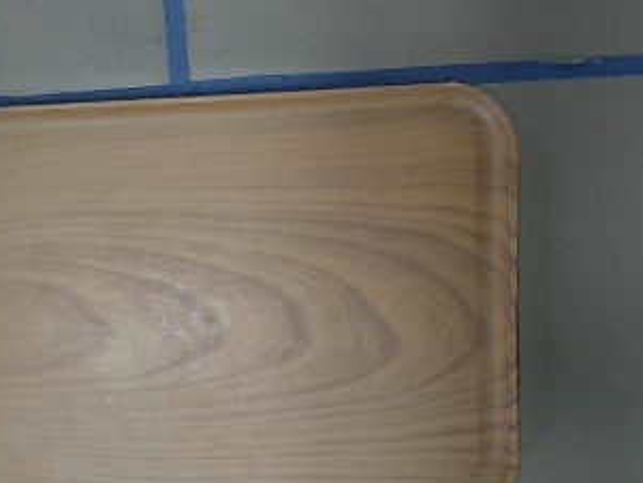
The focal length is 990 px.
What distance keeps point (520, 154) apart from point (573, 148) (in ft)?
0.09

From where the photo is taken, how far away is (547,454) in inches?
20.69

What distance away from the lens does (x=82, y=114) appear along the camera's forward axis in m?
0.50

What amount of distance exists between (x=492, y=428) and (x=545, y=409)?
30 mm

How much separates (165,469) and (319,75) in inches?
8.66

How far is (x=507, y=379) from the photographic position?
515mm

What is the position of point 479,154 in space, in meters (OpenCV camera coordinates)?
(0.078, -0.043, 0.504)

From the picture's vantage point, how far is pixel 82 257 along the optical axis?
504 millimetres

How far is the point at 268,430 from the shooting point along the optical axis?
1.698 feet

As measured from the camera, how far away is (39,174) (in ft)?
1.64

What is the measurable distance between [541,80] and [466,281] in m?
0.10

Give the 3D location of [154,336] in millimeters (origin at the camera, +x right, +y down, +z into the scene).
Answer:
(-87, 50, 510)

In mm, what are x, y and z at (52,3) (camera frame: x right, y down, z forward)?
(-133, -118, 491)

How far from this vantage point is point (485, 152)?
50.4 cm

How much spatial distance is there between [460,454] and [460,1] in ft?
0.75

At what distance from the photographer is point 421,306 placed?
0.51 m

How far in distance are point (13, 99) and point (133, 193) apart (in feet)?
0.25

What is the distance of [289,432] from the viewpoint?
1.700ft
